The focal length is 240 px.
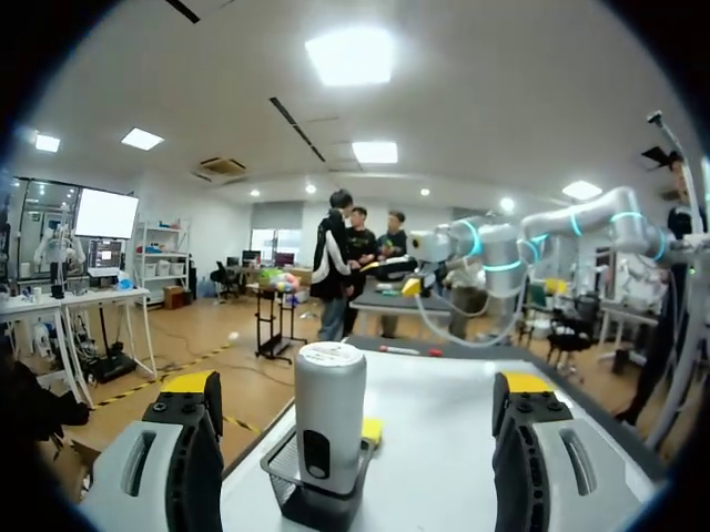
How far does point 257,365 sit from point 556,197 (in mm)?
5437

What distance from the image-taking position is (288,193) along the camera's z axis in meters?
4.864

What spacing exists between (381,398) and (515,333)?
329.2cm

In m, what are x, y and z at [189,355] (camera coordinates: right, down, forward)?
(-1.718, 0.818, 1.793)

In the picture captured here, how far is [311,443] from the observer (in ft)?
0.413

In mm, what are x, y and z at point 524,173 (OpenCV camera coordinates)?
(2585, -1588, 2803)

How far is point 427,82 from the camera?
1522 mm

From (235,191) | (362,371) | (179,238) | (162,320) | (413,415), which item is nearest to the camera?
(362,371)

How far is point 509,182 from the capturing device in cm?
326.4

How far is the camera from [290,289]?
2023 mm

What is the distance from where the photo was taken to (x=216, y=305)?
395.3 centimetres

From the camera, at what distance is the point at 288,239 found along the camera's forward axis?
5.126m

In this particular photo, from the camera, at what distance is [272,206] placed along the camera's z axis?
515.2 cm

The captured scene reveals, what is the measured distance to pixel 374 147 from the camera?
2.868m

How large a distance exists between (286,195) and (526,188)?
501.2 cm

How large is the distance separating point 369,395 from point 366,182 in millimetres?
4163

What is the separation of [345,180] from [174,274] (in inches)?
147.86

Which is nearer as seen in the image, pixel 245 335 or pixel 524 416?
pixel 524 416

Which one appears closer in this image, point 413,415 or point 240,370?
point 413,415

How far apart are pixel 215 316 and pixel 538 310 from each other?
4327mm

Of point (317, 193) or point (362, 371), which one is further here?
point (317, 193)

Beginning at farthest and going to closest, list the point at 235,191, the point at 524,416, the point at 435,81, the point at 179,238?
the point at 235,191
the point at 179,238
the point at 435,81
the point at 524,416

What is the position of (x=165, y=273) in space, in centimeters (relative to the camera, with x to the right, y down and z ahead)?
(-356.9, -1.0, 322.1)
